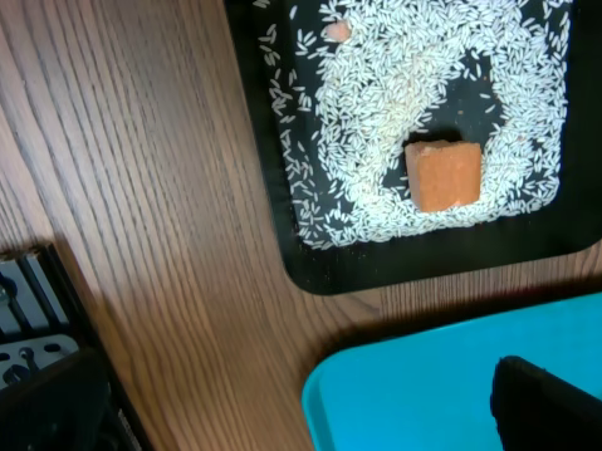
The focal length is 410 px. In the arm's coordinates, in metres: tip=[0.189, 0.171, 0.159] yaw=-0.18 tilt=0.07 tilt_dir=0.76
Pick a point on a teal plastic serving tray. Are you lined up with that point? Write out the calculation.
Teal plastic serving tray: pixel (395, 396)
Where the gripper would land: (287, 177)
Gap right in the image ≈ 0.087 m
Gap up in the image ≈ -0.181 m
Image right, in the arm's axes = (cos(yaw), sin(yaw)) = (cos(-0.18), sin(-0.18)) = (0.984, -0.179)
Image up, in the arm's axes = (-sin(yaw), cos(yaw)) = (0.179, 0.984)
Move = gap right × image right + gap up × image up = 0.087 × (0.984, -0.179) + (-0.181) × (0.179, 0.984) = (0.053, -0.194) m
Target = tip + move = (0.189, 0.171) + (0.053, -0.194) = (0.242, -0.023) m
Distance to move = √(0.053² + (-0.194)²) = 0.201 m
Lined up (within 0.02 m)? 0.201 ≥ 0.02, so no
